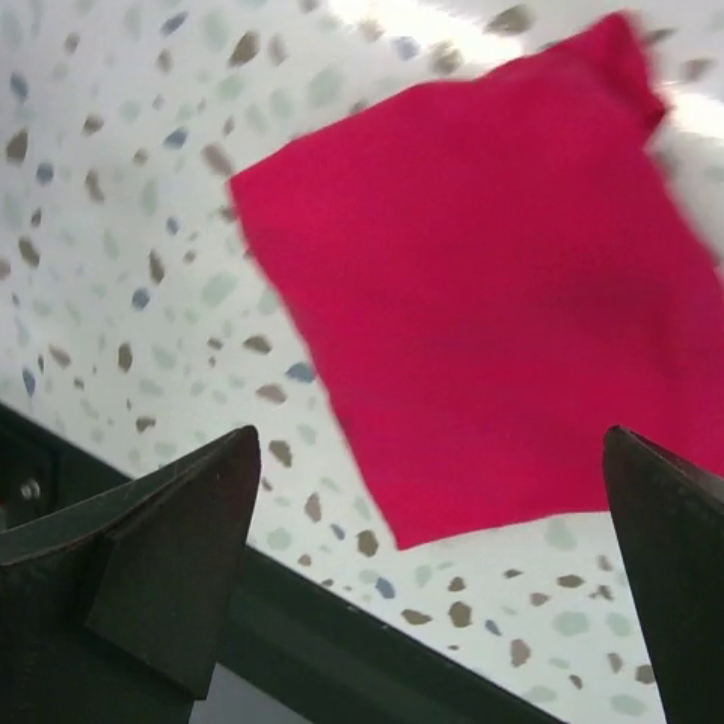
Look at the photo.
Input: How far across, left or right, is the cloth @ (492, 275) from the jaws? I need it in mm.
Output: right by 27
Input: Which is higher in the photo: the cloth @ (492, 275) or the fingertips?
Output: the cloth @ (492, 275)
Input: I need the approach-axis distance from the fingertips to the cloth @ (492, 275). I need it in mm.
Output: 123
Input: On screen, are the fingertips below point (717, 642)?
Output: no
